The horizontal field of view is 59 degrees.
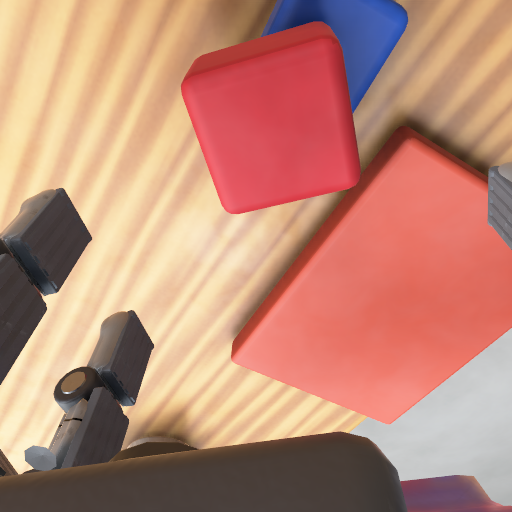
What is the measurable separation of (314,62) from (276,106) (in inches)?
0.92

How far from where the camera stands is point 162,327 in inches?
16.24

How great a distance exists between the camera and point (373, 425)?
179.0cm

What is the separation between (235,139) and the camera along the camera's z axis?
0.205 metres

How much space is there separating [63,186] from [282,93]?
0.208 meters

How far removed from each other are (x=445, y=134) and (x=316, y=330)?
0.578ft

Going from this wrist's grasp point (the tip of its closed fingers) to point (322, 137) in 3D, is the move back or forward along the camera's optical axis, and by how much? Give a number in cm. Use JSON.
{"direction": "forward", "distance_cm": 4.9}

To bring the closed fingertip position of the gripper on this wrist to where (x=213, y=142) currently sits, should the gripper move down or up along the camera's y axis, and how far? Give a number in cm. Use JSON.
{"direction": "up", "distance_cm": 4.5}

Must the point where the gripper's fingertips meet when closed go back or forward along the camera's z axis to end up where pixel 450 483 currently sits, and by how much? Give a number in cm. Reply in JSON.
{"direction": "back", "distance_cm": 10.6}

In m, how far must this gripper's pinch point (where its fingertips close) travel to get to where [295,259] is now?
0.212

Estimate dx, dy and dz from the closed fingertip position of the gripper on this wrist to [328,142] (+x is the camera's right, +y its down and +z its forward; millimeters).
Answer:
(22, -45, 51)

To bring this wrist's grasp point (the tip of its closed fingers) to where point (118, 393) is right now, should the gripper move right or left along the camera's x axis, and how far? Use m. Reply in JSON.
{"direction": "left", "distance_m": 0.059}

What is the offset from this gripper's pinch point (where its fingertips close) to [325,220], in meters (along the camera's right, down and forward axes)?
(0.042, -0.021, 0.190)

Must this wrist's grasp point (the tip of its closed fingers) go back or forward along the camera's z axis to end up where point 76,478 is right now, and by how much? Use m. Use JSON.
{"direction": "back", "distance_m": 0.127}

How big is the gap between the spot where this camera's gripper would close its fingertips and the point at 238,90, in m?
0.077

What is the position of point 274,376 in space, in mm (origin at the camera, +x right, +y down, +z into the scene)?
(17, 108, 405)

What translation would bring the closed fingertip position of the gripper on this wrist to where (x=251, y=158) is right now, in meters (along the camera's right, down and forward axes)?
(-0.013, -0.039, 0.056)

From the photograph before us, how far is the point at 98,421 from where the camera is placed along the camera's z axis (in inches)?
5.41

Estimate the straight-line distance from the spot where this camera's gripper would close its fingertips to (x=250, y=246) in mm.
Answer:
206

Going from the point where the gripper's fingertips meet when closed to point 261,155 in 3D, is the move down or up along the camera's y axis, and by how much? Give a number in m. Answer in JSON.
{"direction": "up", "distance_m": 0.040}
